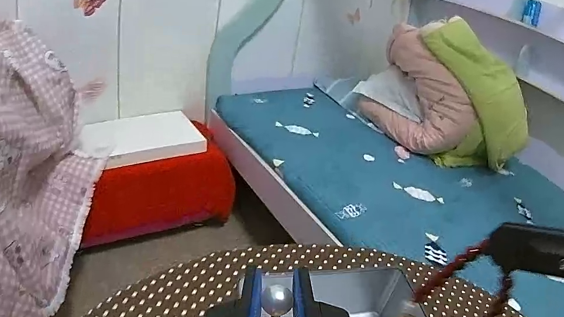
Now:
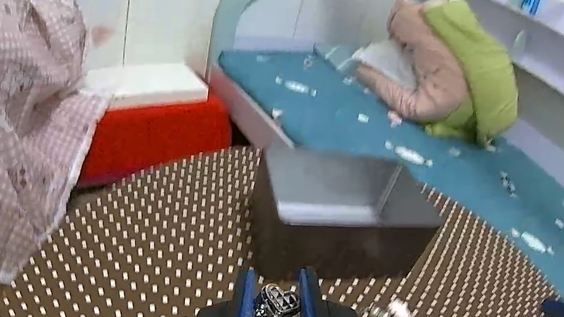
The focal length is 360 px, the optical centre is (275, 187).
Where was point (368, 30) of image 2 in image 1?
[368, 60]
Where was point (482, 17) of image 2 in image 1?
[483, 35]
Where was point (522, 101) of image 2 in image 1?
[532, 119]
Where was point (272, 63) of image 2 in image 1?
[272, 105]
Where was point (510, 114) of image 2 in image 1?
[520, 135]
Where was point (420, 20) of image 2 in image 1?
[419, 46]
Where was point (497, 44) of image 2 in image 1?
[501, 63]
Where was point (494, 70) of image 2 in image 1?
[500, 91]
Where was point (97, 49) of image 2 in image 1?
[91, 104]
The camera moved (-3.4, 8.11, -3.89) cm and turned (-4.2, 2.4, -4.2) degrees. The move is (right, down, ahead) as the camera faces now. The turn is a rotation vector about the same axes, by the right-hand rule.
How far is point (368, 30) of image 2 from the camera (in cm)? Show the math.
Match in image 1: (368, 60)
Lens distortion: too large to triangulate
Estimated depth ≈ 181.8 cm
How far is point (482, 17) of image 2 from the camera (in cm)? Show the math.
Match in image 1: (483, 35)
Lens distortion: too large to triangulate
Estimated depth ≈ 145.9 cm
